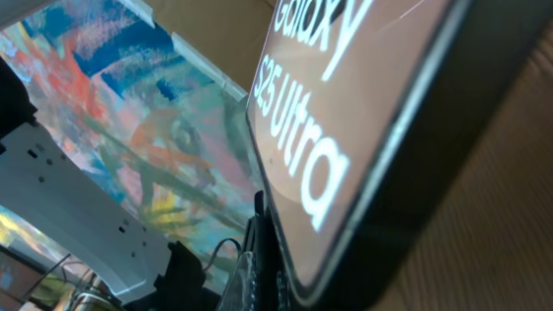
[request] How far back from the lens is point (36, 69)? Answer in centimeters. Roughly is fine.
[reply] about 88 centimeters
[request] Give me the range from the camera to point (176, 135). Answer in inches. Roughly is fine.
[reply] about 38 inches
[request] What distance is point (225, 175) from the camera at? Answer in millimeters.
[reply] about 1055 millimeters
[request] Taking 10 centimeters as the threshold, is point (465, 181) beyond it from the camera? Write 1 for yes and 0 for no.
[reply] 1
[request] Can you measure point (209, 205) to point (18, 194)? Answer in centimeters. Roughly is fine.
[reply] about 93 centimeters
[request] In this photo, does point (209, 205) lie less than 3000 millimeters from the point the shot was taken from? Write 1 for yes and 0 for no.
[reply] 1
